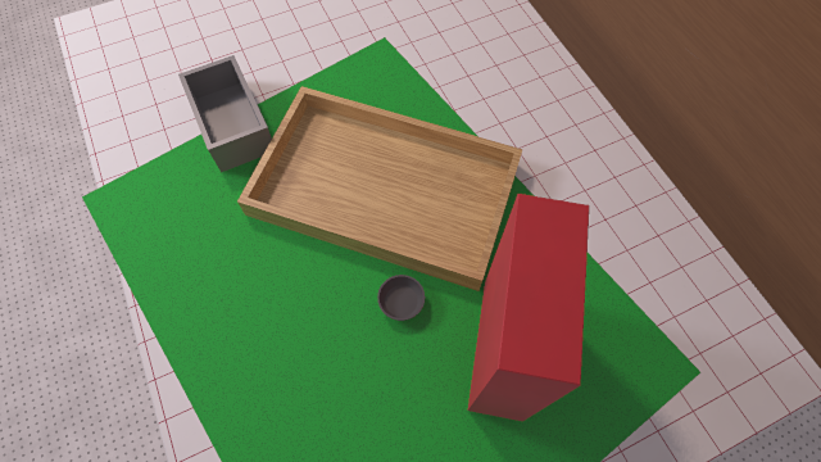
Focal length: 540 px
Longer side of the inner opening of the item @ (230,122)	0.112m
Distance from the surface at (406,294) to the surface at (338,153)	0.199m
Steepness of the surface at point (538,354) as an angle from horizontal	0°
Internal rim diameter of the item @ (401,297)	0.047m
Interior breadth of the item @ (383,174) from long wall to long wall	0.158m
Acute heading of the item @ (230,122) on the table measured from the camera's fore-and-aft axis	27°
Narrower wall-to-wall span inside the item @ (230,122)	0.060m
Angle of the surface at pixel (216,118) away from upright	90°
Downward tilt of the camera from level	64°
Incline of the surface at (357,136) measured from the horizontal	0°
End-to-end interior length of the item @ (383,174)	0.268m
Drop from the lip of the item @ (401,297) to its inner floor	0.012m
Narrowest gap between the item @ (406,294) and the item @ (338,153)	0.014m
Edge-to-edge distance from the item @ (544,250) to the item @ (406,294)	0.062m
